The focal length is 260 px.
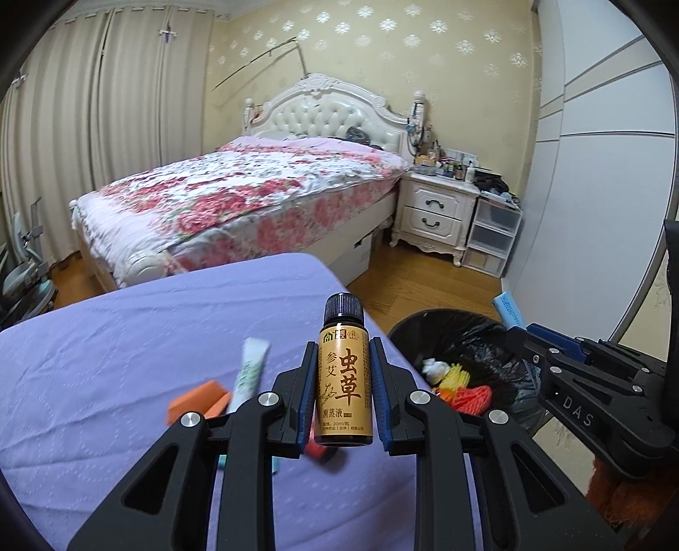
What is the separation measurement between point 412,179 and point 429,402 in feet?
5.628

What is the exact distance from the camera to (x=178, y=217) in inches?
19.84

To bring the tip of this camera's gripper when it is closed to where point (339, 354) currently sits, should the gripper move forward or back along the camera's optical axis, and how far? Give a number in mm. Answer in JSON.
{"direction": "back", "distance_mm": 23}

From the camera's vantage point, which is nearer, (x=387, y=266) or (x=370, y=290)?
(x=370, y=290)

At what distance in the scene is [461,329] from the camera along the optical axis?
43.3 centimetres

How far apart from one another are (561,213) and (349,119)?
1.769 meters

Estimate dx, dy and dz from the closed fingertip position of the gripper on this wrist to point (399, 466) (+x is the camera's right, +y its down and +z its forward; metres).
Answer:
(0.041, 0.098, 0.024)

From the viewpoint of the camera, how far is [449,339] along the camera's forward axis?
440 mm

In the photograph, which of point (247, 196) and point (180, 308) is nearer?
point (180, 308)

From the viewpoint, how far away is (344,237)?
1.193 m

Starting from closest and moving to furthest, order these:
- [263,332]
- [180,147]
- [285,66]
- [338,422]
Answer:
[338,422] < [263,332] < [285,66] < [180,147]

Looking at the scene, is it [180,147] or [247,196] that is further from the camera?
[180,147]

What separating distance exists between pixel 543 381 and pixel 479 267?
1.824m

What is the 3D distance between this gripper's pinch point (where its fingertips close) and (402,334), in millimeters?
279

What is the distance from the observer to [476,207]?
1.496m

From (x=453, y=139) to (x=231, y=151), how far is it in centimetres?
184.9

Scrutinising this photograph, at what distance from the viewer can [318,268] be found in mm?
376

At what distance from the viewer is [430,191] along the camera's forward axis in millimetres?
1556

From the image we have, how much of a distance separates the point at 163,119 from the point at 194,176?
1.963 metres

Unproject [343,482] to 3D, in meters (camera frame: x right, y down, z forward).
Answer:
(0.000, 0.138, 0.144)

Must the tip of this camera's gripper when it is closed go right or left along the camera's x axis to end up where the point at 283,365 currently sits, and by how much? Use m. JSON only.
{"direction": "left", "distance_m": 0.055}

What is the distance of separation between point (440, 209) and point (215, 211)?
142.0cm

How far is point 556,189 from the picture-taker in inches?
31.25

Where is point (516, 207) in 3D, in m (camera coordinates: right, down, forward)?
(1.126, -0.506, 1.361)

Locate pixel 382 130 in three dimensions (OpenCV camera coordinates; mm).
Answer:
(312, -1239, 1804)

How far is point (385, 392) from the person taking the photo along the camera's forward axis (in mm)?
84

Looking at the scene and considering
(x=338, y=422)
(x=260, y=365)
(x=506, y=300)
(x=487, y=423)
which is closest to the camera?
(x=487, y=423)
